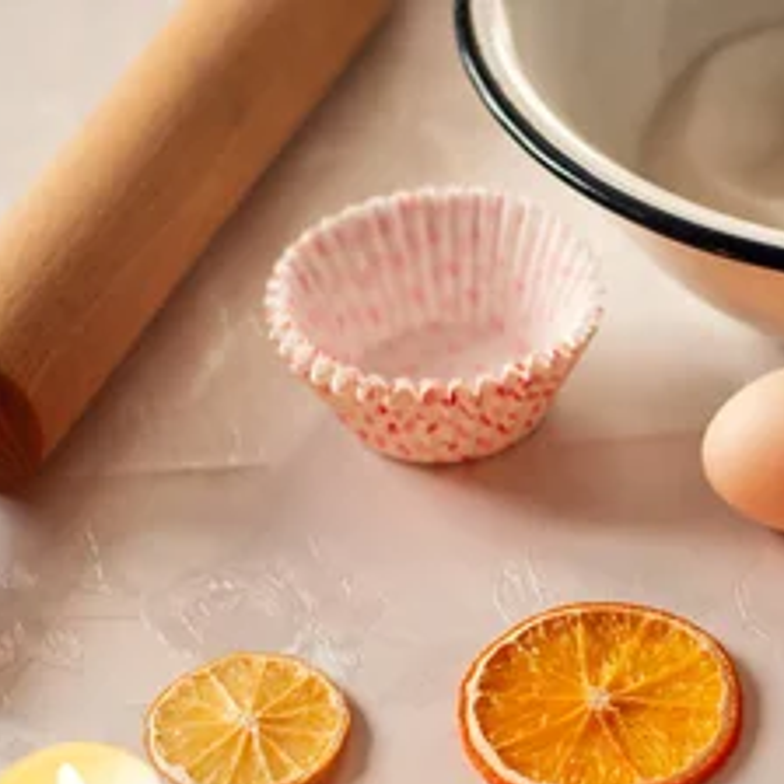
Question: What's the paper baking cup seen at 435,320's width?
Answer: 78 millimetres

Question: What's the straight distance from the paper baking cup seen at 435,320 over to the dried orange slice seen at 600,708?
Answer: 144 millimetres

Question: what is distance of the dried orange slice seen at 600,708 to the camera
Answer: 728 millimetres

